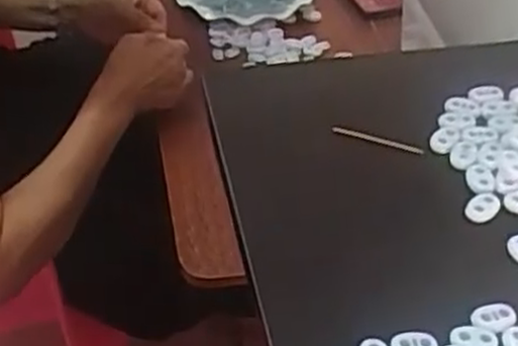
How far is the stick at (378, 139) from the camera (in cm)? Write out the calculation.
Edges: (331, 128), (424, 152)
Actual size ≈ 6.1 cm
Size in pixels = √((424 − 331)² + (152 − 128)²) = 96 px
Focal length ≈ 760 px
Depth = focal length × actual size ÷ size in pixels = 760 × 6.1 ÷ 96 = 48.3 cm
